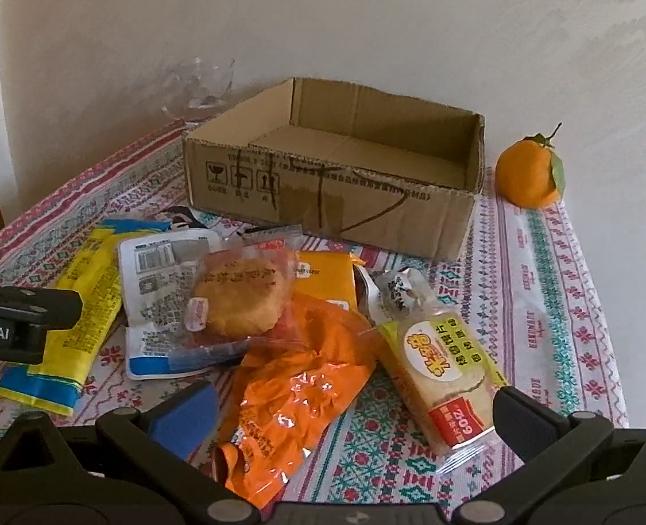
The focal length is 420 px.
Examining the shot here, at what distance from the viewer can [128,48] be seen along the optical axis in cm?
60.0

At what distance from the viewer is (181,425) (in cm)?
10.3

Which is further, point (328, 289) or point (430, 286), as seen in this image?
point (430, 286)

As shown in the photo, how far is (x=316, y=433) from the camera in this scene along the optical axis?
0.683 feet

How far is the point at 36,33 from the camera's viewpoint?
62.3 centimetres

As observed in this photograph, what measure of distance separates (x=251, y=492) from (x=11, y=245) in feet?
1.072

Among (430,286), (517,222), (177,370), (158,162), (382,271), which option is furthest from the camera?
(158,162)

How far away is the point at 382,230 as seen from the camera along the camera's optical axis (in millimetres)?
337

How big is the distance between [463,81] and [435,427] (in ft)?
1.476

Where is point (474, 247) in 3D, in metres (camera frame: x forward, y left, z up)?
(0.381, -0.140, 0.015)

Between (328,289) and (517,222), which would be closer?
(328,289)

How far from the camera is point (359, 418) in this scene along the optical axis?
223 mm

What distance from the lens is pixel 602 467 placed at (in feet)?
0.229

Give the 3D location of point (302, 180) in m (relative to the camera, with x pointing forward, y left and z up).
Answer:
(0.332, 0.016, 0.065)

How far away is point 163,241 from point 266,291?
106mm

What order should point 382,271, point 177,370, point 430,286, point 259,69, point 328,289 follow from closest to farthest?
1. point 177,370
2. point 328,289
3. point 382,271
4. point 430,286
5. point 259,69

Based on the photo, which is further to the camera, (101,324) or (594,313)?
(594,313)

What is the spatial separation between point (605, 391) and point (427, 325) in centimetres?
14.8

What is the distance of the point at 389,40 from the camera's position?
0.494 meters

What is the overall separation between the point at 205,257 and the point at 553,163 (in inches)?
15.21

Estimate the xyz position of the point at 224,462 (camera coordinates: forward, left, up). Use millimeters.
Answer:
(172, 45, -88)

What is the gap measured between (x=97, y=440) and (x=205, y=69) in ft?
1.828

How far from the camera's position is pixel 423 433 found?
0.709 ft
